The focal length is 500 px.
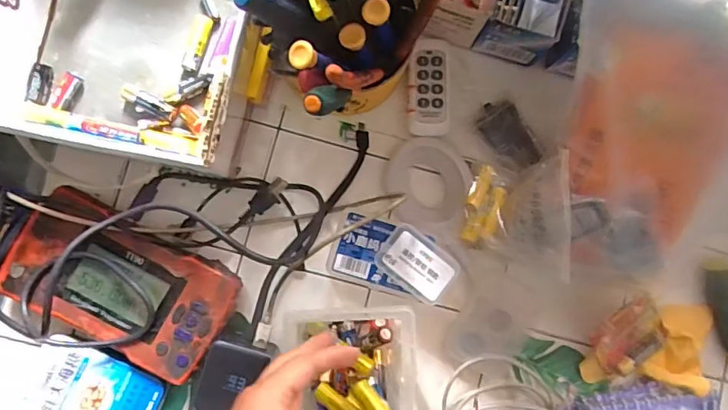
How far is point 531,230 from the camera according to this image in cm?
40.5

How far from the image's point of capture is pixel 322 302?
448mm

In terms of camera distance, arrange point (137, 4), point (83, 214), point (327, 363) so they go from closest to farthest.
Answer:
1. point (327, 363)
2. point (83, 214)
3. point (137, 4)

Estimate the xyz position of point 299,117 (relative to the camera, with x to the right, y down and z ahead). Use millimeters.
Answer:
(-59, -81, 461)

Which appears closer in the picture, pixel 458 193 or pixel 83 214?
pixel 83 214

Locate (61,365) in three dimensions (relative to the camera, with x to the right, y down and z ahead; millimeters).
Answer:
(-243, 129, 401)

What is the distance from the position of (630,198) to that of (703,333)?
0.183 m

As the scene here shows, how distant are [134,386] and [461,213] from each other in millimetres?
310

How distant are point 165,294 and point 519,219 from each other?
0.294 meters

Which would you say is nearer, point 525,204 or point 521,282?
point 525,204

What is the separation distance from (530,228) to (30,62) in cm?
43.4

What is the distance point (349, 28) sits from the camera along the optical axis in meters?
0.340

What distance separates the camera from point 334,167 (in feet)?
1.497

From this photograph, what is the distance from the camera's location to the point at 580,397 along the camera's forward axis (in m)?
0.447

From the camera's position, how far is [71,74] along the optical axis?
421 mm

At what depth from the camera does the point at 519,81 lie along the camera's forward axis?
0.466 meters

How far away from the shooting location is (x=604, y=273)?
1.396ft

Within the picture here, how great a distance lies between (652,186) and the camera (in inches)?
15.10

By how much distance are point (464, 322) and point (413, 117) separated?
0.189 meters

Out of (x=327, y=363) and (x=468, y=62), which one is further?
(x=468, y=62)

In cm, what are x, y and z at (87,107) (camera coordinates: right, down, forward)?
(-23.9, -8.4, 43.1)

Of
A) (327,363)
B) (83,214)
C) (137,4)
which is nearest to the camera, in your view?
(327,363)

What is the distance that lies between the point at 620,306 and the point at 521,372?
10.3 centimetres
